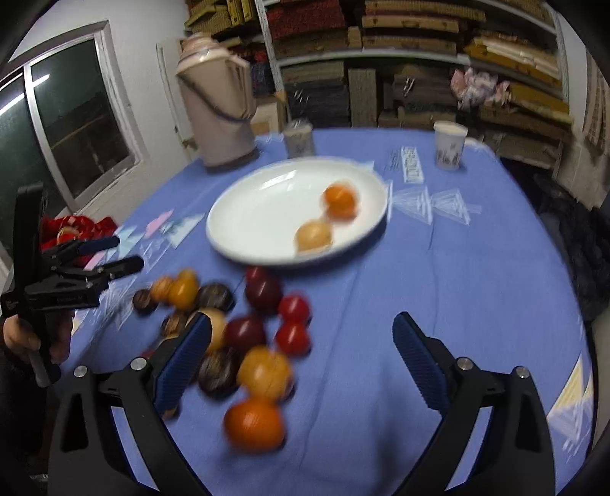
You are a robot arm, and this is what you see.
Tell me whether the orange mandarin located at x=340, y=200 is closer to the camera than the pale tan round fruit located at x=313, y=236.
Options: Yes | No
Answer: No
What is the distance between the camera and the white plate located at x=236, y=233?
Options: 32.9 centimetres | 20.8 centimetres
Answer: 32.9 centimetres
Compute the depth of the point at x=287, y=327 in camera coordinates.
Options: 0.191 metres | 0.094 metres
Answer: 0.191 metres
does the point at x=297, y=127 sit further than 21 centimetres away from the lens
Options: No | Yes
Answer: Yes
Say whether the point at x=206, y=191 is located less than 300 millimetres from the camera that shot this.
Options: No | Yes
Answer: No
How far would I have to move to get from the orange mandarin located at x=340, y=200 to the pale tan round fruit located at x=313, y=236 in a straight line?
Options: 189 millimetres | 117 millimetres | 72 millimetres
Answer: 72 millimetres
